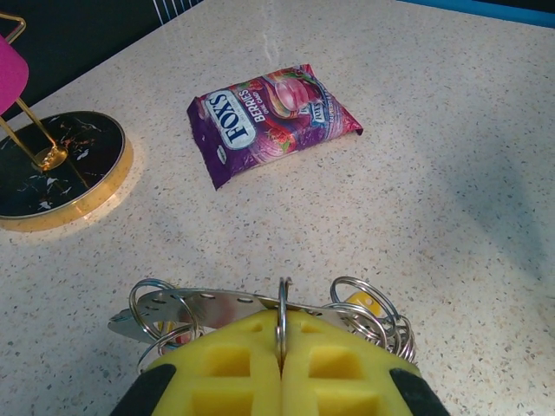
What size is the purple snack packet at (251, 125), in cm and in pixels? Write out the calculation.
Actual size ≈ 15.3 cm
Edge pixels: (198, 146), (331, 95)
Size in the image = √((331 - 198)² + (146 - 95)²) = 142 px
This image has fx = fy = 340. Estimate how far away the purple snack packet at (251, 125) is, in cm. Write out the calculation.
Depth = focal length · actual size / size in the image = 340 · 15.3 / 142 = 36.6 cm
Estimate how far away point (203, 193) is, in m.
0.329
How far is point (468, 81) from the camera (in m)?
0.409
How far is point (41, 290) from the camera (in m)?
0.278
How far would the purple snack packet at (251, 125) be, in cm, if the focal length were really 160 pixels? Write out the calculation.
Depth = focal length · actual size / size in the image = 160 · 15.3 / 142 = 17.2 cm
